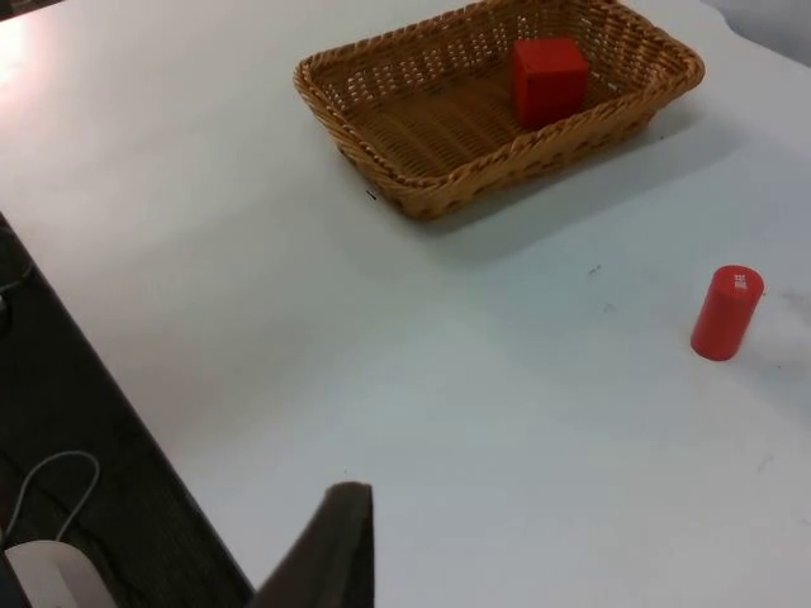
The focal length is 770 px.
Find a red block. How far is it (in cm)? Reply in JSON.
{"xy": [550, 69], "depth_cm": 61.1}
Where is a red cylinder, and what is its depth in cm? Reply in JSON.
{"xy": [736, 288], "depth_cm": 45.5}
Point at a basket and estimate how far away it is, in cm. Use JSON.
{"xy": [412, 100], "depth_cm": 67.8}
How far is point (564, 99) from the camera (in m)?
0.63
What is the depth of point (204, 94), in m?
0.72
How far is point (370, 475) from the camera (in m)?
0.44
